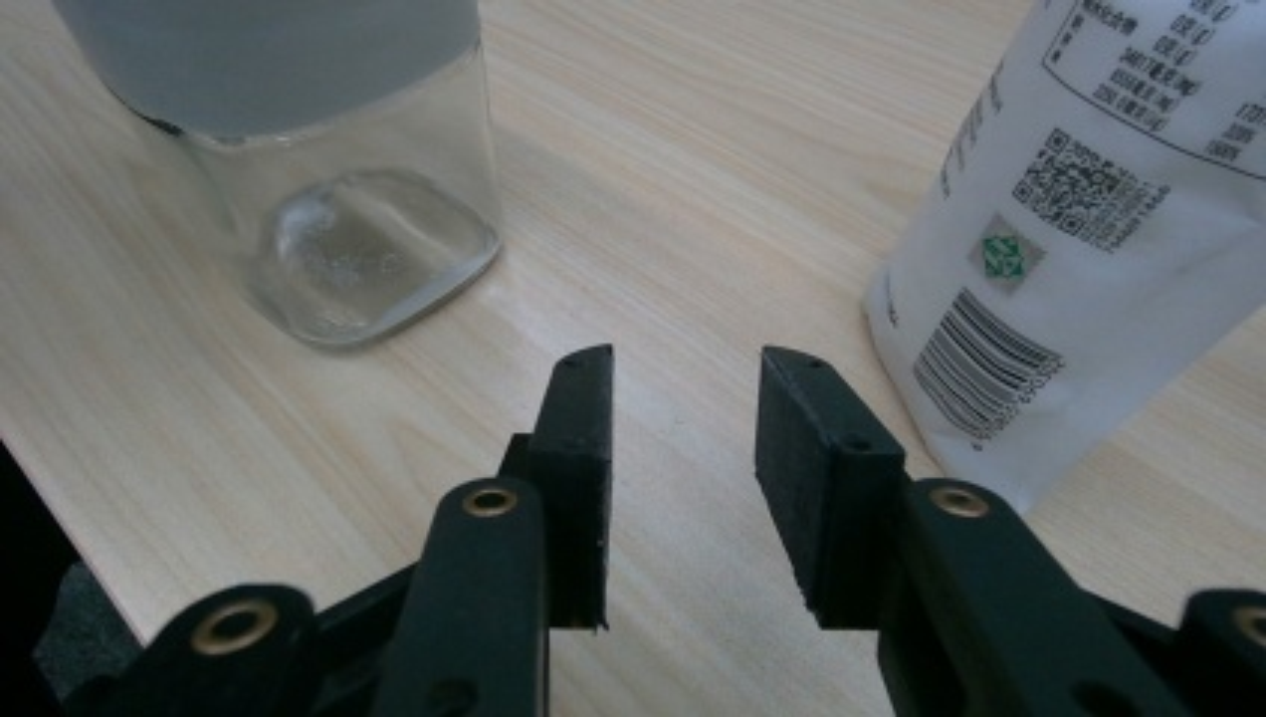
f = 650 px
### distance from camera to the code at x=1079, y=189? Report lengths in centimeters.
Its depth is about 11.2 centimeters.

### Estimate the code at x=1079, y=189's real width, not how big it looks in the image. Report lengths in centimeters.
I'd put it at 1.4 centimeters.

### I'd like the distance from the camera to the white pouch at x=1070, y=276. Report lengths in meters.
I'd estimate 0.121 meters.

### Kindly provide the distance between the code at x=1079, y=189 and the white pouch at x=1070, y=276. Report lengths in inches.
Best guess: 0.7 inches.

